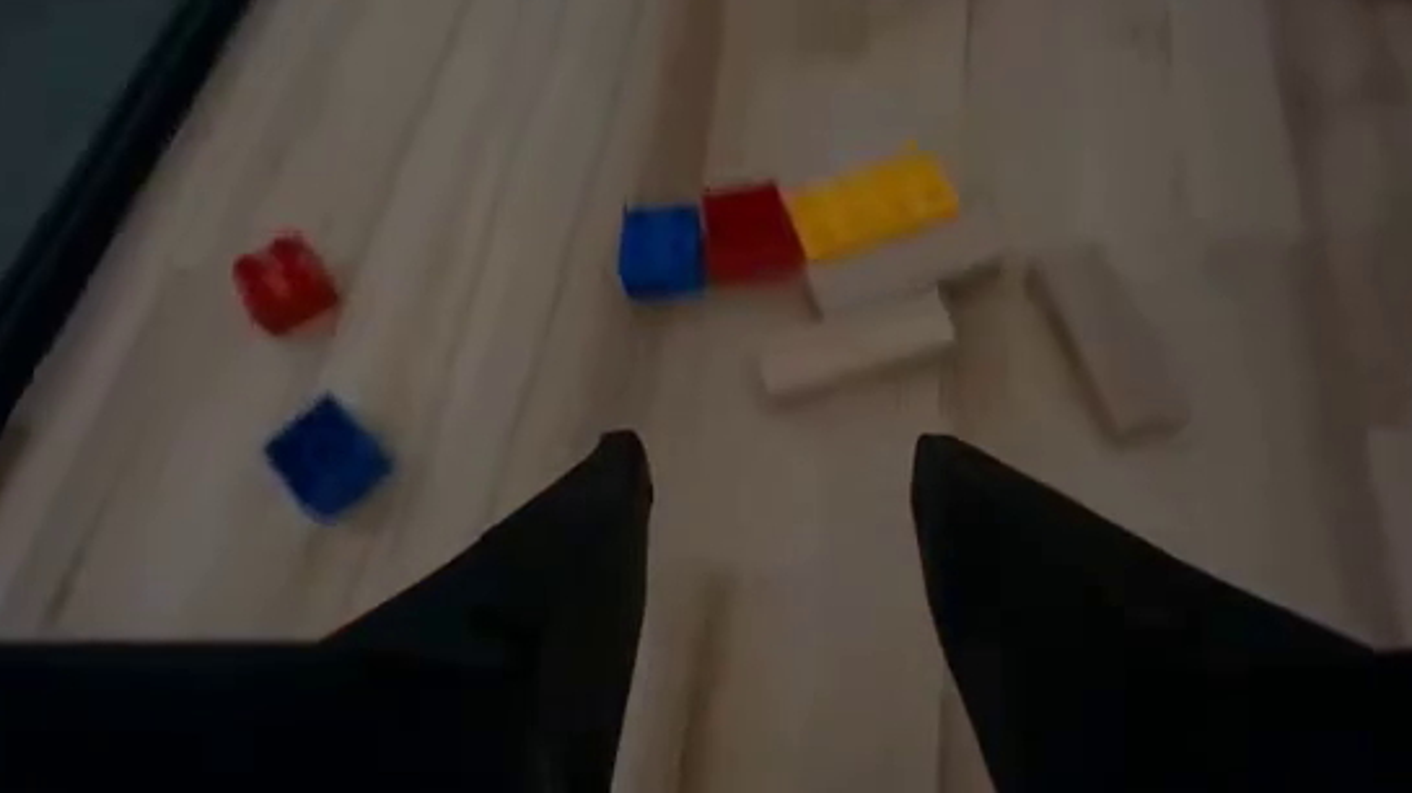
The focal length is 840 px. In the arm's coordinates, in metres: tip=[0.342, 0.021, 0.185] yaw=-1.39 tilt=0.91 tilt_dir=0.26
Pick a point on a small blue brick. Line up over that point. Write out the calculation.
Small blue brick: at (332, 465)
Where the gripper would land: (809, 701)
Error right in the picture ≈ -0.165 m
Error up in the picture ≈ 0.077 m
Picture right, in the arm's axes = (cos(yaw), sin(yaw)) = (cos(-1.39), sin(-1.39)) = (0.180, -0.984)
Picture up, in the arm's axes = (-sin(yaw), cos(yaw)) = (0.984, 0.180)
Move = error right × picture right + error up × picture up = -0.165 × (0.180, -0.984) + 0.077 × (0.984, 0.180) = (0.046, 0.176) m
Target = tip + move = (0.342, 0.021) + (0.046, 0.176) = (0.388, 0.197) m
Distance to move = √(0.046² + 0.176²) = 0.182 m
Lined up to begin with (within 0.02 m)? 0.182 ≥ 0.02, so no
